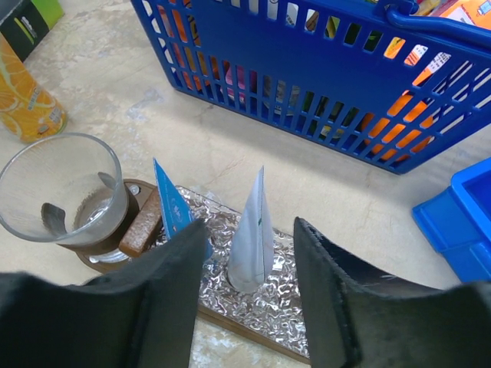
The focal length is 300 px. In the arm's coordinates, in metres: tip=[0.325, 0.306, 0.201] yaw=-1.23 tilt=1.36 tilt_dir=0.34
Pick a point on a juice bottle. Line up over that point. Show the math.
Juice bottle: at (31, 113)
Going straight down, the gripper lands at: (248, 224)
Offset right in the picture ~ -0.242 m
Offset up in the picture ~ 0.174 m
Picture right, in the arm's axes = (cos(yaw), sin(yaw)) = (cos(-1.23), sin(-1.23)) = (0.334, -0.942)
Picture up, in the arm's axes = (-sin(yaw), cos(yaw)) = (0.942, 0.334)
Move = offset right * picture right + offset up * picture up = -0.242 * (0.334, -0.942) + 0.174 * (0.942, 0.334) = (0.083, 0.286) m
Target = tip + move = (0.325, 0.306) + (0.083, 0.286) = (0.408, 0.592) m
Length of the move = sqrt(0.083**2 + 0.286**2) = 0.298 m
Already lined up (within 0.02 m)? 0.298 >= 0.02, so no
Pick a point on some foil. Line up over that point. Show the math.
Foil: at (270, 312)
Going straight down, the gripper lands at: (248, 224)
Offset right in the picture ~ 0.016 m
Offset up in the picture ~ -0.032 m
Picture right, in the arm's axes = (cos(yaw), sin(yaw)) = (cos(-1.23), sin(-1.23)) = (0.334, -0.942)
Picture up, in the arm's axes = (-sin(yaw), cos(yaw)) = (0.942, 0.334)
Move = offset right * picture right + offset up * picture up = 0.016 * (0.334, -0.942) + (-0.032) * (0.942, 0.334) = (-0.025, -0.026) m
Target = tip + move = (0.325, 0.306) + (-0.025, -0.026) = (0.300, 0.280) m
Length of the move = sqrt((-0.025)**2 + (-0.026)**2) = 0.036 m
Already lined up (within 0.02 m)? 0.036 >= 0.02, so no
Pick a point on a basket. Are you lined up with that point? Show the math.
Basket: at (347, 96)
Going straight down, the gripper lands at: (248, 224)
Offset right in the picture ~ 0.092 m
Offset up in the picture ~ 0.155 m
Picture right, in the arm's axes = (cos(yaw), sin(yaw)) = (cos(-1.23), sin(-1.23)) = (0.334, -0.942)
Picture up, in the arm's axes = (-sin(yaw), cos(yaw)) = (0.942, 0.334)
Move = offset right * picture right + offset up * picture up = 0.092 * (0.334, -0.942) + 0.155 * (0.942, 0.334) = (0.177, -0.035) m
Target = tip + move = (0.325, 0.306) + (0.177, -0.035) = (0.502, 0.271) m
Length of the move = sqrt(0.177**2 + (-0.035)**2) = 0.180 m
Lined up (within 0.02 m)? 0.180 >= 0.02, so no
